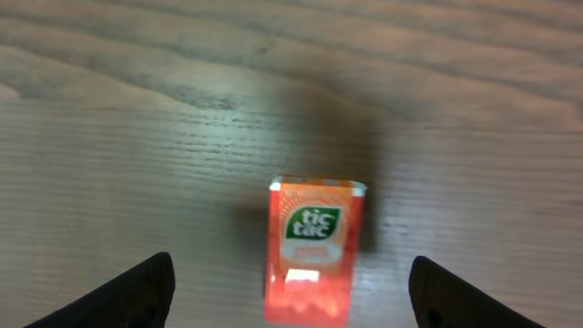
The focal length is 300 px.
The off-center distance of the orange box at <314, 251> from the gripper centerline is 1.1 cm to the right.
